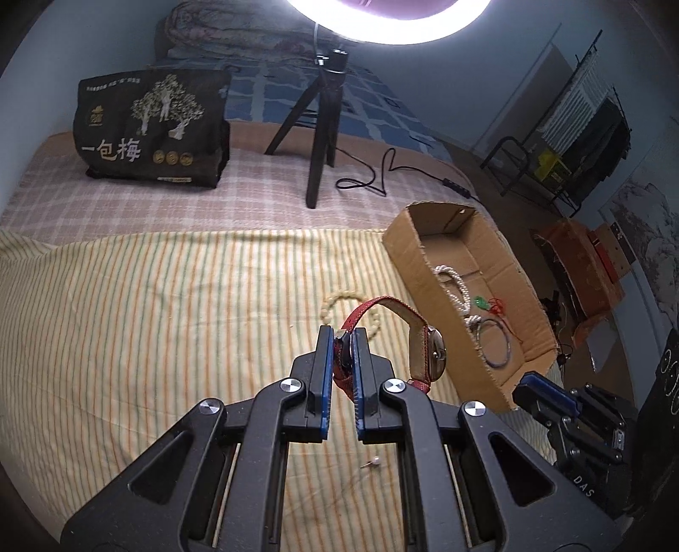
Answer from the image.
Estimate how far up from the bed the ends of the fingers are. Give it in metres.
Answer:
The drop is 0.103 m.
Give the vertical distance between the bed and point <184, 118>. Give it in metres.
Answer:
Its height is 0.088 m.
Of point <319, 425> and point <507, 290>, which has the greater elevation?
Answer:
It's point <319, 425>.
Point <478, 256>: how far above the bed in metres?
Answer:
Its height is 0.020 m.
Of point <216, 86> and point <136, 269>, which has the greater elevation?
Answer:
Point <216, 86> is higher.
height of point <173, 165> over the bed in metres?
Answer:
Its height is 0.033 m.
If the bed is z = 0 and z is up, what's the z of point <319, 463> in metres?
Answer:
Its height is 0.000 m.
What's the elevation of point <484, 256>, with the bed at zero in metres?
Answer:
It's 0.028 m up.
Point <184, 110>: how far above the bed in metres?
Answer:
Its height is 0.096 m.
